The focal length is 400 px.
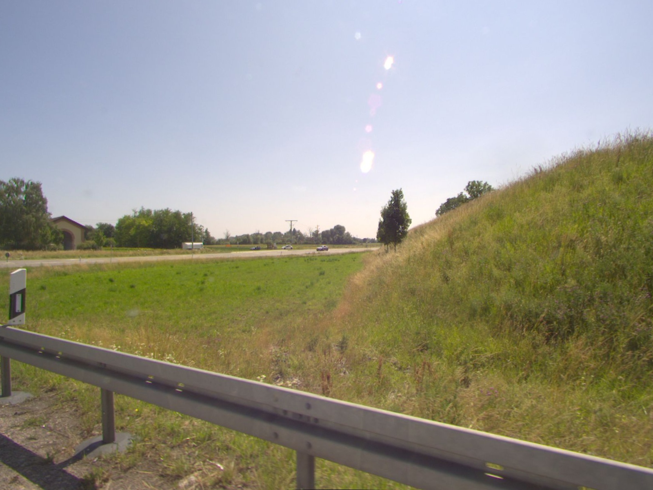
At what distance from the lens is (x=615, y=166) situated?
13162mm

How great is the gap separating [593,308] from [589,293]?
0.38 metres

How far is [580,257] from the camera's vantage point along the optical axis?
977 cm

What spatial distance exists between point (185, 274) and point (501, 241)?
1501 inches

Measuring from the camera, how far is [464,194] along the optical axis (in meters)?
72.1

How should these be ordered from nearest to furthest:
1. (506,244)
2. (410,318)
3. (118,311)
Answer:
(410,318) → (506,244) → (118,311)

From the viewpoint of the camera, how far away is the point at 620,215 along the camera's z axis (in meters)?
10.4

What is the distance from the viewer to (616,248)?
9481 millimetres

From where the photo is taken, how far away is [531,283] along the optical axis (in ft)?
33.6

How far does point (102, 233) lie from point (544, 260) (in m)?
86.4

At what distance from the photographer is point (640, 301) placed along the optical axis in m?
7.86

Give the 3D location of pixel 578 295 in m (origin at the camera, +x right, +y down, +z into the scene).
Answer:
(5.41, 1.04, 8.45)

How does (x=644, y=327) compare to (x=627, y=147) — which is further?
(x=627, y=147)

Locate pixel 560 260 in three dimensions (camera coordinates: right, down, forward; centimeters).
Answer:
(617, 40, 1040)

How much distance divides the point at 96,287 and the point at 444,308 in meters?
30.6

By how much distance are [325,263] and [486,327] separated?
2184 inches

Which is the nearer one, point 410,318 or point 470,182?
point 410,318

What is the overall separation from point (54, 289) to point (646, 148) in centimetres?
3699

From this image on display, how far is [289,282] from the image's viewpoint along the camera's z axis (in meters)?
35.9

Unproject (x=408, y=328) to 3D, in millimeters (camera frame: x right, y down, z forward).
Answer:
(2547, 2504, 12347)

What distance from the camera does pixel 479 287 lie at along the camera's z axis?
11686 mm

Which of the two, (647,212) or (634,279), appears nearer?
(634,279)

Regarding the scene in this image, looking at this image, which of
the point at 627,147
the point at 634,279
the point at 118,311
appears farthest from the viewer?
the point at 118,311
